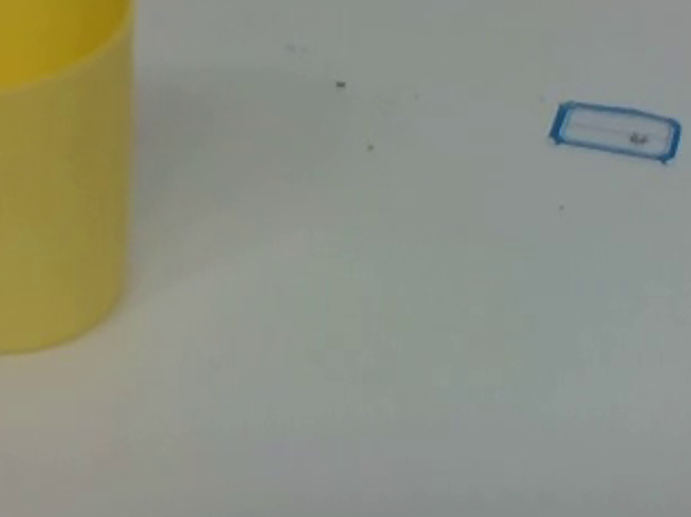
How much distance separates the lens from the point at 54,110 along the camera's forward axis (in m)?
0.296

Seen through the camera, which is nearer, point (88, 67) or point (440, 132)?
point (88, 67)

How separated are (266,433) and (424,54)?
175mm

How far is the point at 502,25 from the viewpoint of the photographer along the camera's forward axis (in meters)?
0.462

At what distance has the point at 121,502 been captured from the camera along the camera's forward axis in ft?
0.986

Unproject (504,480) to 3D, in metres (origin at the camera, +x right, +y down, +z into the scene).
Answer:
(0.037, 0.051, 0.308)

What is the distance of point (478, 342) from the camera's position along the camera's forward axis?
34.3cm

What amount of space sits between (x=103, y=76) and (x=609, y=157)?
0.552 feet

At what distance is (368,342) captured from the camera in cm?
34.2

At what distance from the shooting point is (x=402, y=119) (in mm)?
419

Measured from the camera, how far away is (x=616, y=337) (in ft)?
1.131

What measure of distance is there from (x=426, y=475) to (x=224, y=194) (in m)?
0.118

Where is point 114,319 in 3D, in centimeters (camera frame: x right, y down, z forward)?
(-6.0, 1.6, 34.7)

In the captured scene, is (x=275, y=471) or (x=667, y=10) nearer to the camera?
(x=275, y=471)

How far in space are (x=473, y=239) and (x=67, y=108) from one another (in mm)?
126

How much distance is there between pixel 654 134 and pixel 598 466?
0.457 ft

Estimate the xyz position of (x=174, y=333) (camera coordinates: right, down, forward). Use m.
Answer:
(-0.044, 0.019, 0.343)

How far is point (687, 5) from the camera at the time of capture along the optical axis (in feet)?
1.556

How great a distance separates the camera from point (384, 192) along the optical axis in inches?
15.37

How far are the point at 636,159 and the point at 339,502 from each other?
0.526ft
